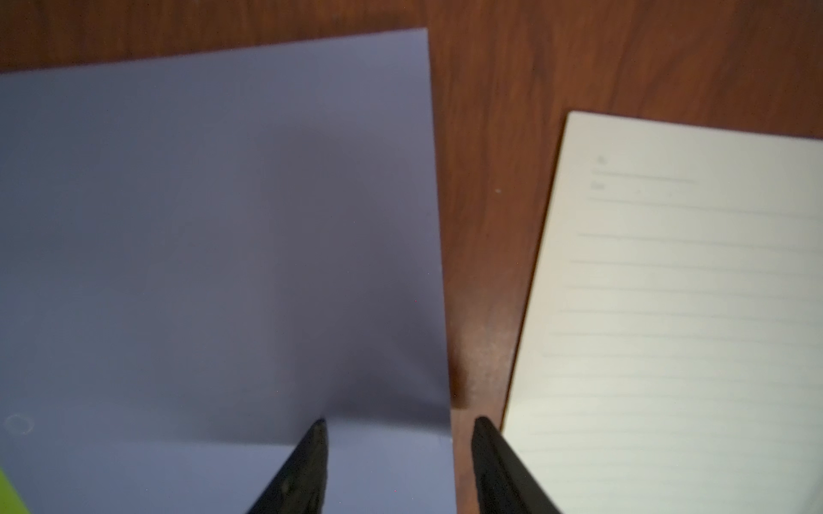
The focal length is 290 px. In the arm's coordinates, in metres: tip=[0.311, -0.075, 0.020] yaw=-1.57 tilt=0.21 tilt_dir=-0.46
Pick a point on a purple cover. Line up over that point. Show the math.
Purple cover: pixel (221, 277)
Going straight down, the gripper lands at: (404, 411)
Gap right in the picture ≈ -0.053 m
Gap up in the picture ≈ 0.048 m
Picture right, in the arm's axes = (cos(yaw), sin(yaw)) = (cos(-1.57), sin(-1.57)) = (0.001, -1.000)
Picture up, in the arm's axes = (-sin(yaw), cos(yaw)) = (1.000, 0.001)
Move = gap right × picture right + gap up × picture up = -0.053 × (0.001, -1.000) + 0.048 × (1.000, 0.001) = (0.048, 0.053) m
Goal = tip + move = (0.311, -0.075) + (0.048, 0.053) = (0.359, -0.022) m
Length of the move = √(0.048² + 0.053²) = 0.072 m
Lined up before moving (within 0.02 m)? 0.072 ≥ 0.02, so no
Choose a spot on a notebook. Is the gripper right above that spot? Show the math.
Notebook: pixel (664, 411)
Going straight down, the gripper lands at: (404, 411)
Gap right in the picture ≈ 0.101 m
Gap up in the picture ≈ -0.007 m
Picture right, in the arm's axes = (cos(yaw), sin(yaw)) = (cos(-1.57), sin(-1.57)) = (0.001, -1.000)
Picture up, in the arm's axes = (-sin(yaw), cos(yaw)) = (1.000, 0.001)
Move = gap right × picture right + gap up × picture up = 0.101 × (0.001, -1.000) + (-0.007) × (1.000, 0.001) = (-0.007, -0.101) m
Goal = tip + move = (0.311, -0.075) + (-0.007, -0.101) = (0.304, -0.176) m
Length of the move = √((-0.007)² + (-0.101)²) = 0.101 m
Lined up (within 0.02 m)? 0.101 ≥ 0.02, so no
